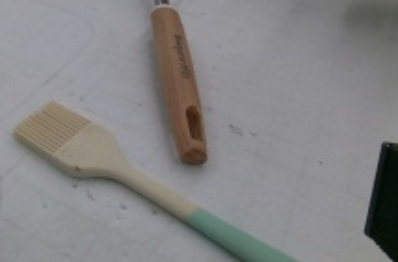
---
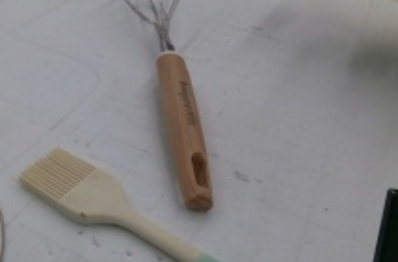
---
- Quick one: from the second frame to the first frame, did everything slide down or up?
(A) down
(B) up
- B
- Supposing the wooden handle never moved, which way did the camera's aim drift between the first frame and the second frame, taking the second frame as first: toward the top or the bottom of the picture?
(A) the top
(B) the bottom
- B
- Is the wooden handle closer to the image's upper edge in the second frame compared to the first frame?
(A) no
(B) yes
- A
